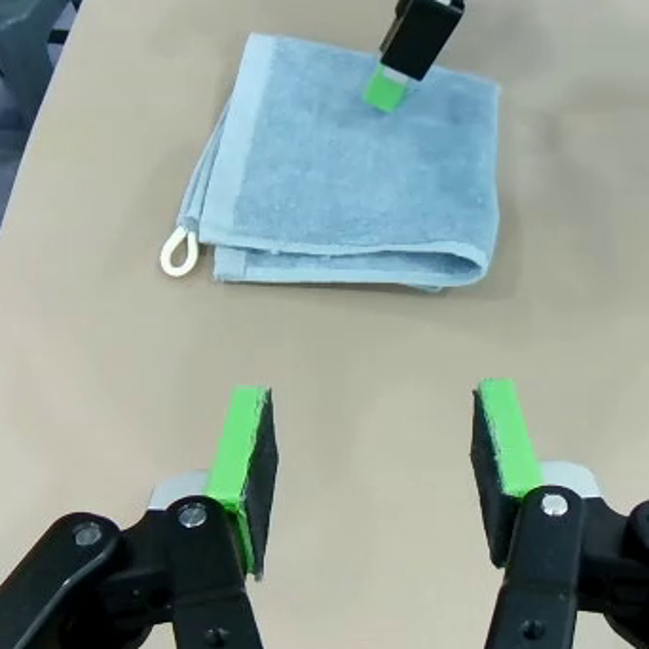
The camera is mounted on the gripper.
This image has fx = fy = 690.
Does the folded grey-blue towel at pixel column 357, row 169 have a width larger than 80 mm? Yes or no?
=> yes
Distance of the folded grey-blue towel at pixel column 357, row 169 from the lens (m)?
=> 0.449
